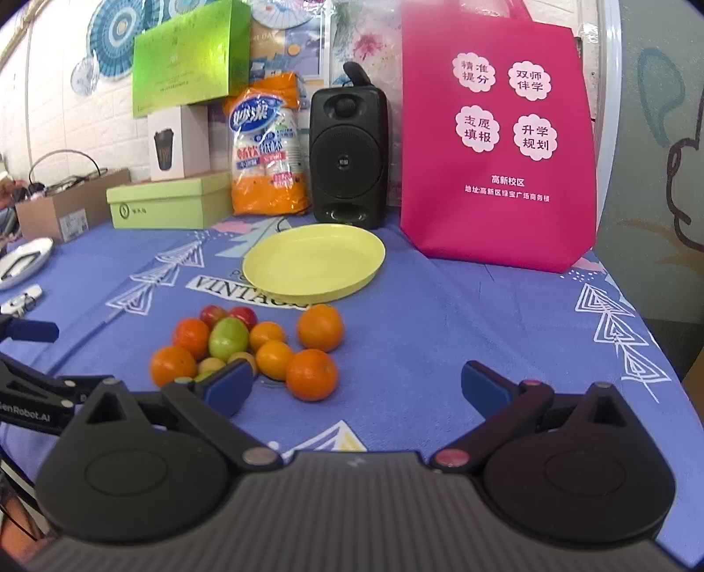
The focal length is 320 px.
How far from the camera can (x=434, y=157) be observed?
409 millimetres

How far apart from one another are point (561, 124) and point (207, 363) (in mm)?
541

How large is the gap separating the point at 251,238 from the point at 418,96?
0.341 m

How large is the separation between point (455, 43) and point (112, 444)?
0.563 meters

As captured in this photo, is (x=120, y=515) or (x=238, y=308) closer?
(x=120, y=515)

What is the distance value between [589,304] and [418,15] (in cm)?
49.1

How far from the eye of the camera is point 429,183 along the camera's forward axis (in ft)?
1.358

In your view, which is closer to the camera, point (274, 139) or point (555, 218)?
point (555, 218)

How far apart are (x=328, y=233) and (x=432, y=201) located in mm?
166

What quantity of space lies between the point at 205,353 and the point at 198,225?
0.347 m

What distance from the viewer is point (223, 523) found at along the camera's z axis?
3.7 cm

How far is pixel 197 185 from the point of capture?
19.94 inches

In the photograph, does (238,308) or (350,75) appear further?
(350,75)

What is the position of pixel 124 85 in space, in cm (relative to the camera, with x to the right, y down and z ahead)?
(-60.2, -51.5, 58.0)

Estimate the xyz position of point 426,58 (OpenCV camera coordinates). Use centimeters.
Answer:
(10.7, -32.8, 39.1)

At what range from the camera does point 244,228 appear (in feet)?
1.811

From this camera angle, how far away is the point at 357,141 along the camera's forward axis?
0.468 meters

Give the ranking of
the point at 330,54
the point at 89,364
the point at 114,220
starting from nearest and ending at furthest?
the point at 89,364, the point at 330,54, the point at 114,220

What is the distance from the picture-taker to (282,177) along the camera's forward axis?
56.0 cm

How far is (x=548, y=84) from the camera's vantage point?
368mm

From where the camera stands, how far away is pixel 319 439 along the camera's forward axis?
206 mm

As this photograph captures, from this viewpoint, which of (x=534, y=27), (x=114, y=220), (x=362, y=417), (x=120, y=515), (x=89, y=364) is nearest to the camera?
(x=120, y=515)

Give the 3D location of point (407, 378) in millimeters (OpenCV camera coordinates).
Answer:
(45, 81, 264)
